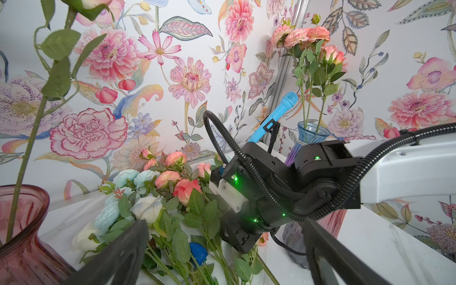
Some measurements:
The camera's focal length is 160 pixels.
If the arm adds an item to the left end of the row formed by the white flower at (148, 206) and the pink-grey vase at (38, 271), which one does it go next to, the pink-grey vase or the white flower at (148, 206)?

the pink-grey vase

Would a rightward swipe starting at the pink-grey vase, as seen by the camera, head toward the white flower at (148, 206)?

yes

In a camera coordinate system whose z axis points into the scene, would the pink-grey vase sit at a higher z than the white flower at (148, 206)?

no

